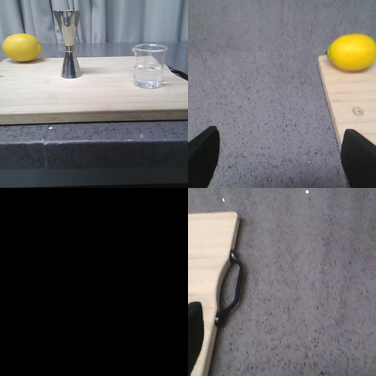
Q: With 0.49 m more along my pointing direction, would I still be short of the black handle @ (231, 284)? Yes or no?
A: no
Q: Would lining up on the black handle @ (231, 284) mean heading right? Yes or no?
A: no
